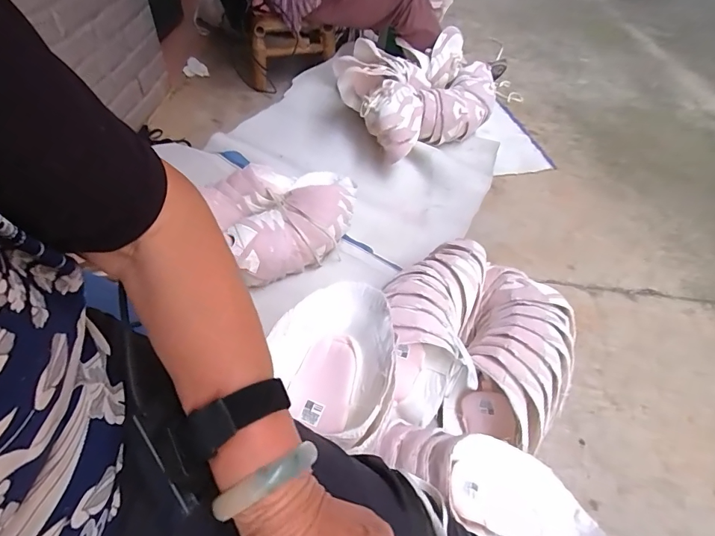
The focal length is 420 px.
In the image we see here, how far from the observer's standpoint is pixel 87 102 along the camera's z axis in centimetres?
20.9

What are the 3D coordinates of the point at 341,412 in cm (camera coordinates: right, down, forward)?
(-2.0, 15.7, 47.1)

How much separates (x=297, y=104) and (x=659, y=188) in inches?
44.26

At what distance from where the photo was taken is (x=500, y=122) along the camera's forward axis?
1374mm

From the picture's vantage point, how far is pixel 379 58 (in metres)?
1.206

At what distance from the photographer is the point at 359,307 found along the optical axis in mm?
533

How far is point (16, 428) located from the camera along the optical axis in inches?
7.38

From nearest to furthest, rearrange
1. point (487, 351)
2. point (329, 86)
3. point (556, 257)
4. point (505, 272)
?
point (487, 351) → point (505, 272) → point (556, 257) → point (329, 86)

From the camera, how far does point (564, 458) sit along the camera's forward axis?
75.2 centimetres

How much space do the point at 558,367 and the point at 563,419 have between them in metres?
0.147

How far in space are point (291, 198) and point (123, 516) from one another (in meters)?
0.666

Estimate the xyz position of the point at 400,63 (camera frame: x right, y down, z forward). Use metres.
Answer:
(0.130, -0.635, 1.260)

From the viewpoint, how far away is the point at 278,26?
1245mm

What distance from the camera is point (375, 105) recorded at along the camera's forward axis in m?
1.157

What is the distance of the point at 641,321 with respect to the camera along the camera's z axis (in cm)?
96.4

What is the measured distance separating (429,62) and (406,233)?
63.6 cm

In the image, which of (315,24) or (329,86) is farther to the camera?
(329,86)

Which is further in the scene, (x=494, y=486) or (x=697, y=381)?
(x=697, y=381)

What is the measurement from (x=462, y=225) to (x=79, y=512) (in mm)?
936

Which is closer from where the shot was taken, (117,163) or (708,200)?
(117,163)

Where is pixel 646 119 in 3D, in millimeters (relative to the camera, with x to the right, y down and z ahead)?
(1025, -537, 1548)

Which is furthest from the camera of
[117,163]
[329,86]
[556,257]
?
[329,86]

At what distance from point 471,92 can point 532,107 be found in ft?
1.548
